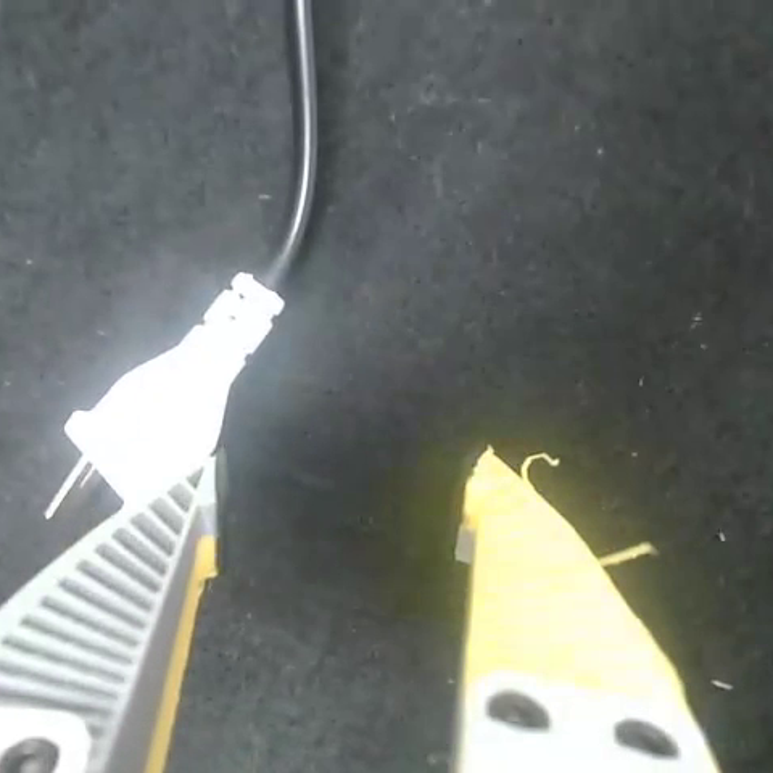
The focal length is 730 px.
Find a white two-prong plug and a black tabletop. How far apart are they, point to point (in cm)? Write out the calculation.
White two-prong plug: at (165, 413), depth ~ 12.5 cm
Black tabletop: at (575, 194), depth ~ 11.8 cm
Gap across the image ~ 7.6 cm
Depth gap = 12.5 - 11.8 = 0.7 cm
Straight-line distance = sqrt(gap across the image**2 + depth gap**2) = sqrt(7.6**2 + 0.7**2) = 7.6 cm
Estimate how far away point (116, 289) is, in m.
0.120
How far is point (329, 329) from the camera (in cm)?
12.3
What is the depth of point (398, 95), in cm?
11.3
